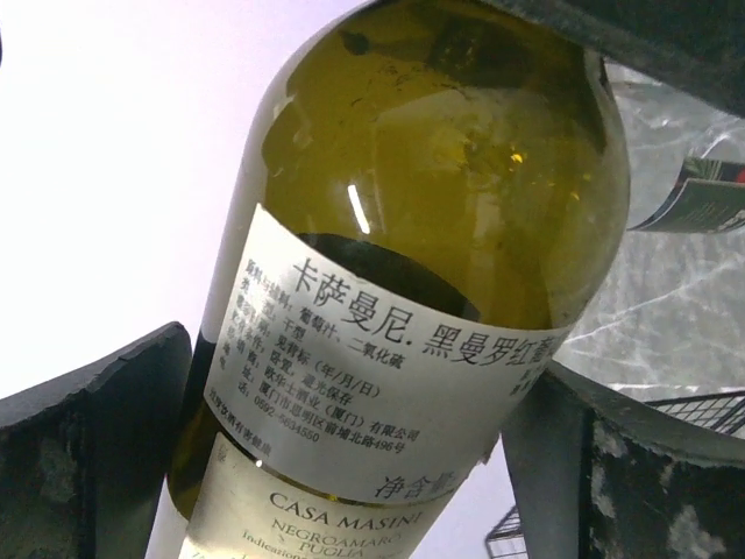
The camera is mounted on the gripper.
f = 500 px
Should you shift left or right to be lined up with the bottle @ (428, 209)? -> Right
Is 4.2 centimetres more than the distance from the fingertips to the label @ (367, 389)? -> Nope
